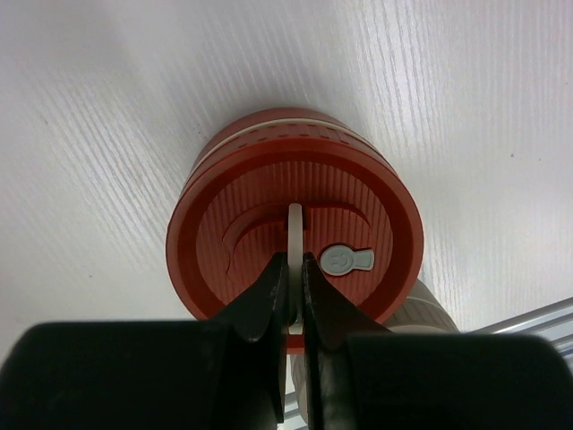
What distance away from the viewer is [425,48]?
0.183 metres

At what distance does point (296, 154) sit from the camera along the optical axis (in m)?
0.134

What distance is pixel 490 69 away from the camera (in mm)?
192

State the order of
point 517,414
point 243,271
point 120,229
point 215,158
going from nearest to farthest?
point 517,414
point 215,158
point 243,271
point 120,229

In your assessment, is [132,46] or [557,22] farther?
[557,22]

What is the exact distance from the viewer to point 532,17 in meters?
0.182

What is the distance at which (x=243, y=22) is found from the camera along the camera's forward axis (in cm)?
16.6

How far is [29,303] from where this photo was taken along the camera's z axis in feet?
0.745

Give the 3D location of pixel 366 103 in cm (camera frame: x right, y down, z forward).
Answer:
(4.2, -6.2, 19.3)

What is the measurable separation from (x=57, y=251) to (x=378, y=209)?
0.192m

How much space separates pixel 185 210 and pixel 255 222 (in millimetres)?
28

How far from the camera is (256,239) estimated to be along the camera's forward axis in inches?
5.78

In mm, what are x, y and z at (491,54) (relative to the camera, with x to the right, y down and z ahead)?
(109, -88, 188)

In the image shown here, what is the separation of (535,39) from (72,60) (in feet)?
0.783

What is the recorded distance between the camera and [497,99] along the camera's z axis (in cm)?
20.1

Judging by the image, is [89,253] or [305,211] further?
[89,253]

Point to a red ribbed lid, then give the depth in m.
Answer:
(269, 206), 0.144 m

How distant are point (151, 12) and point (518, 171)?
23.3cm
